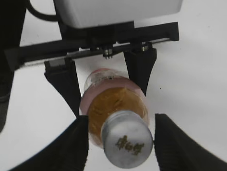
Measure how far the cap at <127, 144> is from the gripper's fingertips. Tell me briefly.

Measured at the fingertips, my distance to the cap at <127, 144> is 2.1 centimeters.

